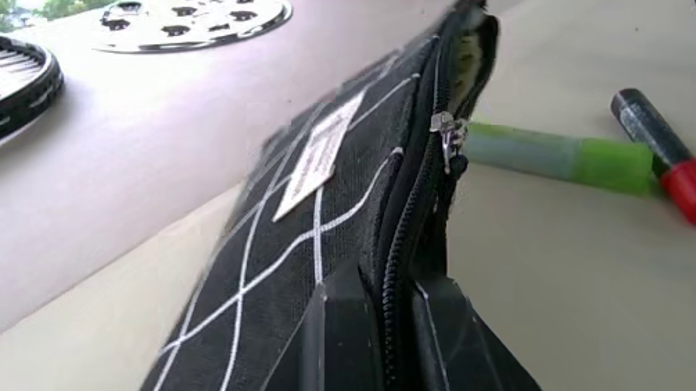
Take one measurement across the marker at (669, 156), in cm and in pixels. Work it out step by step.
Actual size ≈ 1.6 cm
Endpoints: (654, 169), (684, 145)
Apparent size = sqrt((684 - 654)^2 + (169 - 145)^2) = 38 px
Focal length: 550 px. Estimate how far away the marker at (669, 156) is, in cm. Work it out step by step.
Depth = focal length * actual size / apparent size = 550 * 1.6 / 38 = 23.2 cm
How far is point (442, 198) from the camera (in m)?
0.101
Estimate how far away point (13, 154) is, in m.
0.291
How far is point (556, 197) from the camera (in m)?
0.243
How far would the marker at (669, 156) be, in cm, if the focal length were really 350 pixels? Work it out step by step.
Depth = focal length * actual size / apparent size = 350 * 1.6 / 38 = 14.7 cm
